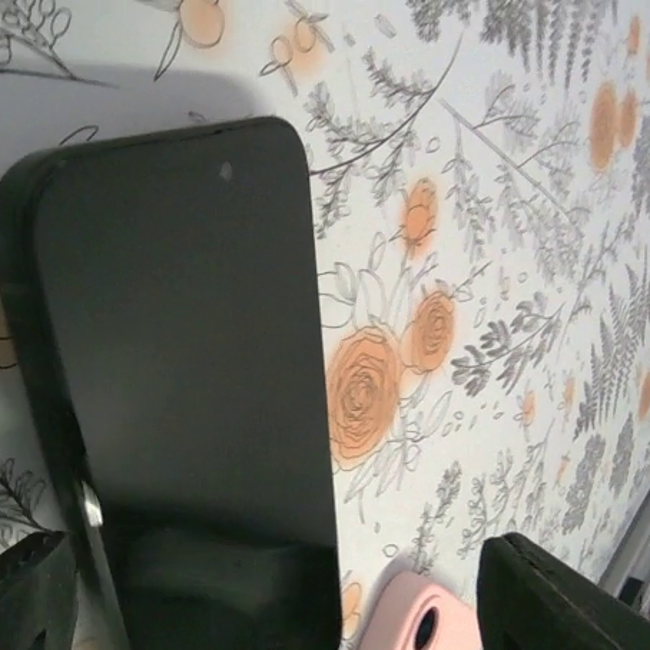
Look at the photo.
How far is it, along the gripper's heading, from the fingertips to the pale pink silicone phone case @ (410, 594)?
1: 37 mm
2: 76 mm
2
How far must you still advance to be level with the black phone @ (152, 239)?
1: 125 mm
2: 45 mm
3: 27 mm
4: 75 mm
3
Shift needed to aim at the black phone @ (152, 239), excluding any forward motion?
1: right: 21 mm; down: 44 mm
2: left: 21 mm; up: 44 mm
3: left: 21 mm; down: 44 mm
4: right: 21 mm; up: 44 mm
2
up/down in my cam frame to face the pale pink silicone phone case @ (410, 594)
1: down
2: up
1
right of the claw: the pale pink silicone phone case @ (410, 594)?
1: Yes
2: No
1
